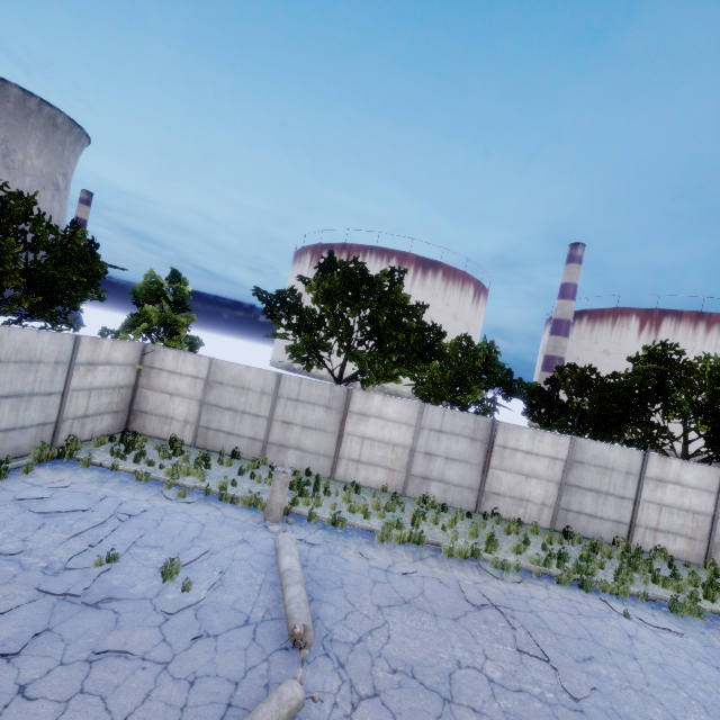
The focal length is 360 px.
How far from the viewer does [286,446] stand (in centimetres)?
1443

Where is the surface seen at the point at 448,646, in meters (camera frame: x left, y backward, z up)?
(-1.61, -6.56, -5.22)

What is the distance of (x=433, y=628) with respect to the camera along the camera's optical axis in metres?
6.96

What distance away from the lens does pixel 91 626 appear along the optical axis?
17.7 ft

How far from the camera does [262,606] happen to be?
655 centimetres

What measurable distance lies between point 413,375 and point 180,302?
13.5 meters

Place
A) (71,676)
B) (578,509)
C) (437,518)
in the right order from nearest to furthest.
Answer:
(71,676) → (437,518) → (578,509)

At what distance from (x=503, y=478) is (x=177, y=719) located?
1233 cm

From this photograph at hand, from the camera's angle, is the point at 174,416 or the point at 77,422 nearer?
the point at 77,422

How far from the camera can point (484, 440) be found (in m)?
14.1

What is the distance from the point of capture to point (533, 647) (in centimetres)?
697

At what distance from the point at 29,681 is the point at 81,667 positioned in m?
0.51

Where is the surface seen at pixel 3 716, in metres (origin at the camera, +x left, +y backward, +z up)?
(3.97, -4.01, -3.97)

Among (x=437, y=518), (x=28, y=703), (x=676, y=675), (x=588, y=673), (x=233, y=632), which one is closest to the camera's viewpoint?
(x=28, y=703)

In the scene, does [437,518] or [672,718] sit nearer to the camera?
[672,718]

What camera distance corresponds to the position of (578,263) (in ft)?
238

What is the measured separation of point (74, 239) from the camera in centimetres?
1340

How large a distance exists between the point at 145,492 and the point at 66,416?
441 centimetres

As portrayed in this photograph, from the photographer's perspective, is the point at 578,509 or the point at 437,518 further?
the point at 578,509

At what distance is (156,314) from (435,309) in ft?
226

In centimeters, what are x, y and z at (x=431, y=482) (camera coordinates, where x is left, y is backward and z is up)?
(-281, -1416, -480)

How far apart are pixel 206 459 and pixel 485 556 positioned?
32.5 ft

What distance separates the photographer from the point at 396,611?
722 cm
